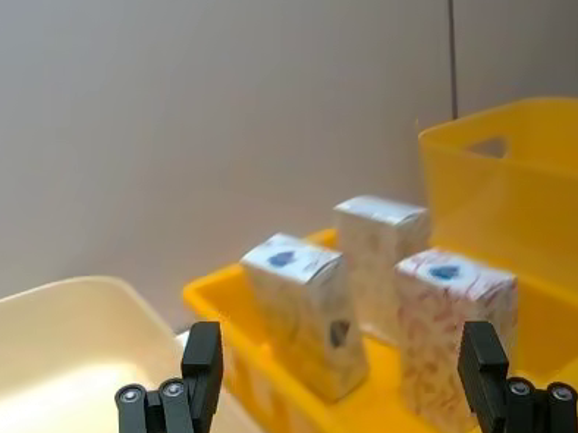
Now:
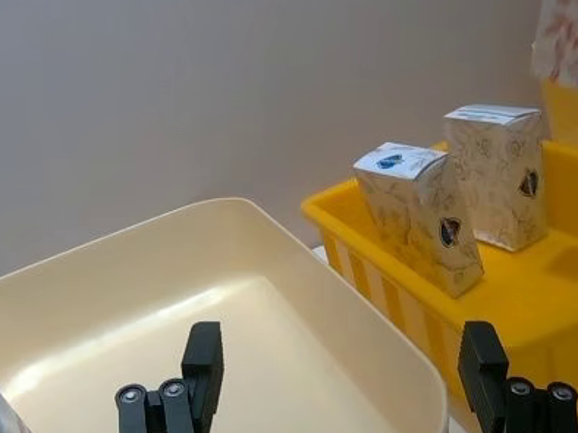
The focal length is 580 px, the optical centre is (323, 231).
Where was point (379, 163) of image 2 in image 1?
[270, 260]
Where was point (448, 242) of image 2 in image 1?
[336, 345]
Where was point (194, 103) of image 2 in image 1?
[66, 172]
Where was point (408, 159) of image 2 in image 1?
[301, 258]
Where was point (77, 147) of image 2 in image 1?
out of view
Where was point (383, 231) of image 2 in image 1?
[269, 327]
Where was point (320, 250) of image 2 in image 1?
hidden
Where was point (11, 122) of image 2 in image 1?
out of view
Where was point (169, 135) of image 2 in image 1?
[33, 206]
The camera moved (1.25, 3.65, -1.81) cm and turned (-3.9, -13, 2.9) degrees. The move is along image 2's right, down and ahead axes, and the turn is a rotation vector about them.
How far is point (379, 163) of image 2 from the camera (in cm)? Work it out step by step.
Match in image 1: (270, 260)
Lens distortion: small
Without the rotation = (270, 260) rotated by (3.9, 13, -2.9) degrees = (403, 220)
Parallax in y = 220 - 163 = 57 px
Pixels from centre = 220 - 231 = -11 px
Depth = (focal length · move down - pixels from centre · move ahead) / parallax = (580 · 3.65 - (-11) · (-1.81)) / 57 = (2117 - 19.91) / 57 = 2097.09 / 57 = 36.8 cm
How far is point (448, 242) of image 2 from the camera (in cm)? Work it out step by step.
Match in image 1: (336, 345)
Lens distortion: small
Without the rotation = (336, 345) rotated by (3.9, 13, -2.9) degrees = (475, 303)
Parallax in y = 303 - 242 = 61 px
Pixels from centre = 303 - 231 = 72 px
Depth = (focal length · move down - pixels from centre · move ahead) / parallax = (580 · 3.65 - 72 · (-1.81)) / 61 = (2117 - (-130.32)) / 61 = 2247.32 / 61 = 36.8 cm
